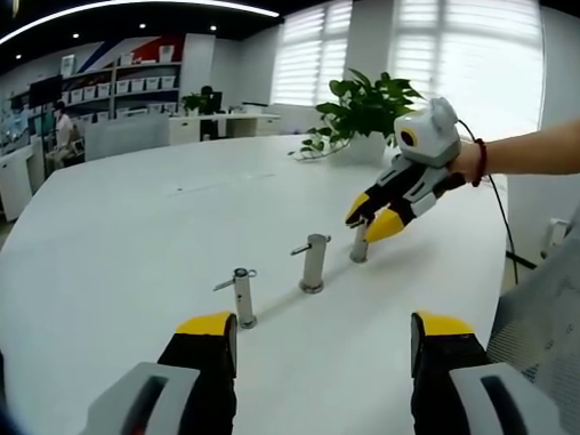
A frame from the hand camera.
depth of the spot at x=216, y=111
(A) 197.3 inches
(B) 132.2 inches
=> B
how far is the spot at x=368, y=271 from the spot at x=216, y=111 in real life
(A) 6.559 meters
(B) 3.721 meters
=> B
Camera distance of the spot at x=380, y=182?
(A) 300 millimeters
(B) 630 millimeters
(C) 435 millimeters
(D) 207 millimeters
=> A
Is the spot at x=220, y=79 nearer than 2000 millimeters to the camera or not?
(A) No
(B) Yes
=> A
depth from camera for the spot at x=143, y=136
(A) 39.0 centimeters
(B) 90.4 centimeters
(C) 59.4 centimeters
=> B
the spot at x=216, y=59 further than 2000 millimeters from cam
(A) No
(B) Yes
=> B
